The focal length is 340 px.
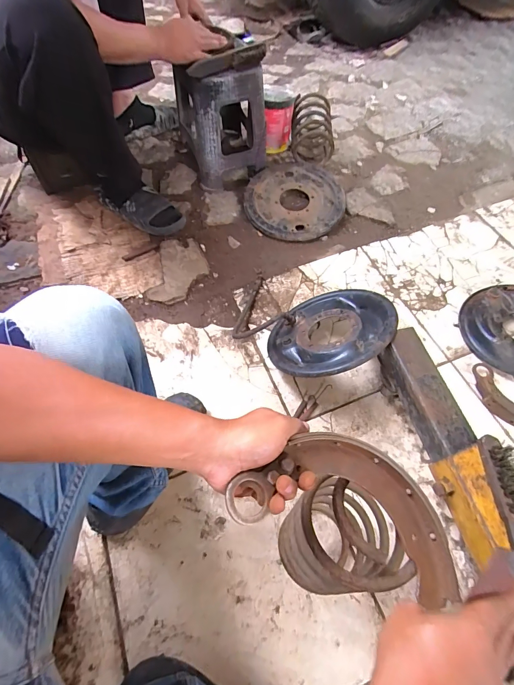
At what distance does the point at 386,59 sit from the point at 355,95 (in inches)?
12.65

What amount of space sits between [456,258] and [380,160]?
0.47 m

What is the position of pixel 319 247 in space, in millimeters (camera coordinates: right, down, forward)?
(180, -273, 976)

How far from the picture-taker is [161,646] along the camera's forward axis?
0.54m

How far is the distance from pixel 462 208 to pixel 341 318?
1.844 feet

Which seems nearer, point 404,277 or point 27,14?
point 27,14

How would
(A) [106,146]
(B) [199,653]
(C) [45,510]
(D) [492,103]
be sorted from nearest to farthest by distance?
(C) [45,510]
(B) [199,653]
(A) [106,146]
(D) [492,103]

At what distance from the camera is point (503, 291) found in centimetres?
83.7

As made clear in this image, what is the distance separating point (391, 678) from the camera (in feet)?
0.76

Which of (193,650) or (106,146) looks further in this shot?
(106,146)

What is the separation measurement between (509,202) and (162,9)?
6.149ft

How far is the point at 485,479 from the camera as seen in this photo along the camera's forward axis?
0.51 metres

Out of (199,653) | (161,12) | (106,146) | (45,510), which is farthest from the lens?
(161,12)

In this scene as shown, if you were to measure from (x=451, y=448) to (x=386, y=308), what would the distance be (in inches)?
11.19

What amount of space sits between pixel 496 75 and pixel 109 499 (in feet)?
6.58

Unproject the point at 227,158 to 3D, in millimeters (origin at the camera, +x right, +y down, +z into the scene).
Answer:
(-92, -574, 1060)

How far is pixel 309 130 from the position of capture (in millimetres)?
1118

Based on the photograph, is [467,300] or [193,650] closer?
[193,650]

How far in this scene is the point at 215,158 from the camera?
102.0cm

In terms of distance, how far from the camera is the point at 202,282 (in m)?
0.92

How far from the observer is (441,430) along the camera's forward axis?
547 mm

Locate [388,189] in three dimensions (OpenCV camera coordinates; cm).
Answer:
(41.1, -48.1, 106.6)

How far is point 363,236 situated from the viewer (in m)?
0.98
